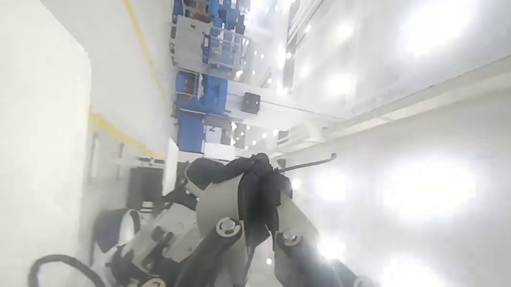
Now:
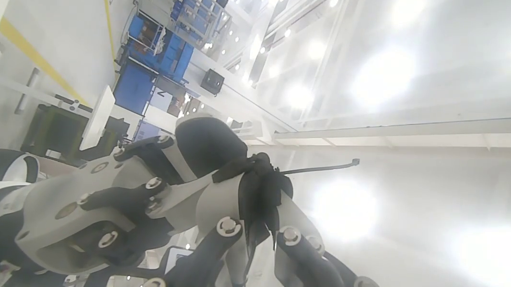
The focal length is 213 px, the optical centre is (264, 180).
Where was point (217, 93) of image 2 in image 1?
[258, 111]
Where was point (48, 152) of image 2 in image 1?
[143, 204]
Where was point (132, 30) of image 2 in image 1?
[177, 87]
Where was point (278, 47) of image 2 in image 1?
[303, 45]
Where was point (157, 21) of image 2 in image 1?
[194, 71]
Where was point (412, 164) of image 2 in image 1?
[510, 109]
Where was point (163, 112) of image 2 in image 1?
[217, 144]
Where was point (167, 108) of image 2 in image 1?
[220, 140]
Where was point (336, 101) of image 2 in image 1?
[381, 73]
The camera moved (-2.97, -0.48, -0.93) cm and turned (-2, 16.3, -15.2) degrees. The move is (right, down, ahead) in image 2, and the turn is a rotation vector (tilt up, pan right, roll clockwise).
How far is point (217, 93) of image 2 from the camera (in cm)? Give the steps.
Match in image 1: (258, 111)
Lens distortion: small
Without the rotation = (258, 111) rotated by (2, -16.3, 15.2) degrees = (216, 93)
Shift in x = 216 − 217 = -1 px, too small to triangulate
Depth by eye ≈ 573.4 cm
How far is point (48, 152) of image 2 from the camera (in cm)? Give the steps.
Match in image 1: (143, 204)
Lens distortion: small
Without the rotation = (143, 204) rotated by (2, -16.3, 15.2) degrees = (43, 152)
Shift in x = 43 − 48 = -5 px, too small to triangulate
Depth by eye ≈ 248.8 cm
